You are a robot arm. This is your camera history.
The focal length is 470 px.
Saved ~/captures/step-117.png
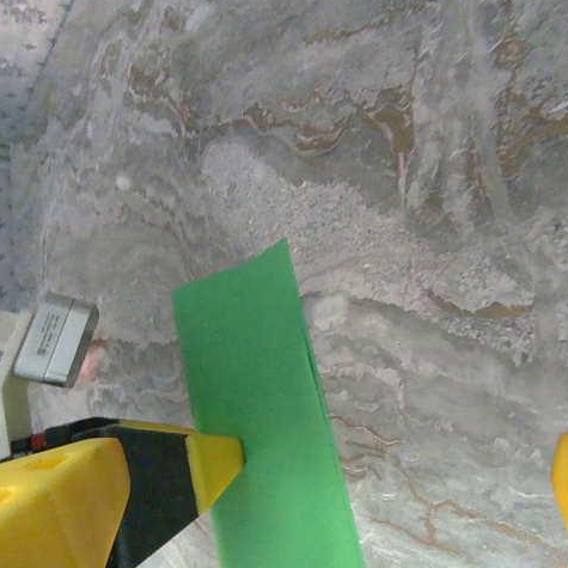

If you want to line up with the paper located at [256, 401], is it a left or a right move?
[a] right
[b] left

b

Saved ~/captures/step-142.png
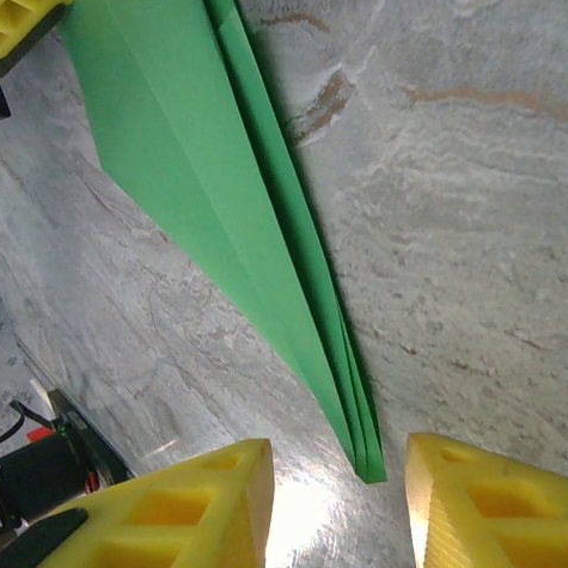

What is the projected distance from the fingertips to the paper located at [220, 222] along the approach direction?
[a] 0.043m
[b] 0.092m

a

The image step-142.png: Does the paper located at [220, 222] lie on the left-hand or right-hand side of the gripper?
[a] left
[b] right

a

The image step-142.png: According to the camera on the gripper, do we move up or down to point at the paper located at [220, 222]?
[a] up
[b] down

a

